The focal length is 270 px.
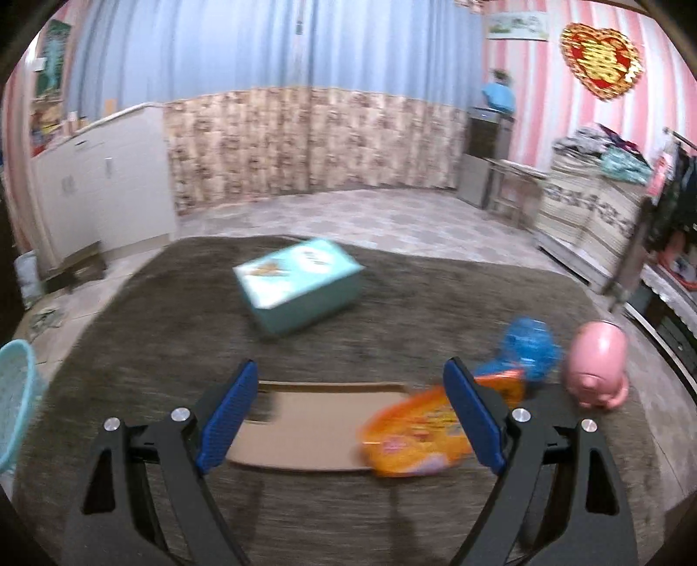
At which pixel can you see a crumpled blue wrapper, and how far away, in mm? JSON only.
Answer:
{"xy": [530, 348], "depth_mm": 189}

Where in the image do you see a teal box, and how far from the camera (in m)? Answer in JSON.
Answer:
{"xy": [301, 284], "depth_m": 0.253}

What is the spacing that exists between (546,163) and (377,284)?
100.00 inches

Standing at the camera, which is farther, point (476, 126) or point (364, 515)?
point (476, 126)

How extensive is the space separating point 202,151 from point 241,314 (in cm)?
205.5

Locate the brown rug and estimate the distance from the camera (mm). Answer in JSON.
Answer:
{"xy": [174, 338], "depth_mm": 236}

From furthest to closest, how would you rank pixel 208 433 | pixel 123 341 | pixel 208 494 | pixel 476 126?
pixel 476 126 > pixel 123 341 > pixel 208 433 > pixel 208 494

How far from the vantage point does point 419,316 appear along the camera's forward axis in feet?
0.939

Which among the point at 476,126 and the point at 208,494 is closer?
the point at 208,494

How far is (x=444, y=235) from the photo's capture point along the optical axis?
1.722m

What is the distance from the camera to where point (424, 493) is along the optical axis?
0.468ft

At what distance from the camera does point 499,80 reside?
1.764 metres

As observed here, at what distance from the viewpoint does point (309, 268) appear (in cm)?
27.1

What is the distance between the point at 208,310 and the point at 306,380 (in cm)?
14.3

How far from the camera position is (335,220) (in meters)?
1.797

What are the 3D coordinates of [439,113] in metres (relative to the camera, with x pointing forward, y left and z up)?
(2.132, -0.889, 1.695)

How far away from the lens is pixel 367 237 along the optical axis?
1.602 m

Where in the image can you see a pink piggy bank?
(597,365)

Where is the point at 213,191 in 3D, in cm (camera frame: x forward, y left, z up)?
(191.2, 111.1, 77.5)

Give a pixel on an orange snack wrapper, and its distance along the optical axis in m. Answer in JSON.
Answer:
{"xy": [414, 440], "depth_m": 0.163}

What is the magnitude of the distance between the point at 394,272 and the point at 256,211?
177.5 centimetres

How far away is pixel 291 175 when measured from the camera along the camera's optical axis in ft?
6.888
